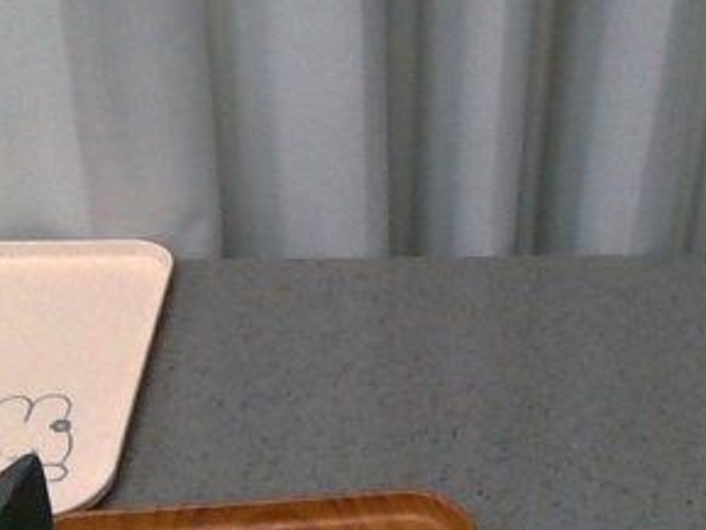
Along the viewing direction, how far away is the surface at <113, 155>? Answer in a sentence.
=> The scene depth at the surface at <113, 155> is 66.3cm.
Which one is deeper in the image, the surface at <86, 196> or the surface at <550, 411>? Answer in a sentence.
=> Comparing the surface at <550, 411> with the surface at <86, 196>, the object at greater depth is the surface at <86, 196>.
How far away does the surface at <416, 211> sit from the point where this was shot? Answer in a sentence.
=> The surface at <416, 211> has a depth from the camera of 72.3cm.
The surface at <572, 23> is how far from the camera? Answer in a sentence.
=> From the viewpoint of this photo, the surface at <572, 23> is 66.1cm away.
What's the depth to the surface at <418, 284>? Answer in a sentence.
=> The surface at <418, 284> appears at a camera distance of 67.8cm.
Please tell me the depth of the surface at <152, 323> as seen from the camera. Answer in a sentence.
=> Measured from the camera, the surface at <152, 323> is 61.5cm away.
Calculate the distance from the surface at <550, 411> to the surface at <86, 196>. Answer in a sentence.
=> The straight-line distance between the surface at <550, 411> and the surface at <86, 196> is 34.9cm.
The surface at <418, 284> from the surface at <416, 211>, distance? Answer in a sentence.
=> The segment joining the surface at <418, 284> and the surface at <416, 211> has a length of 7.0cm.
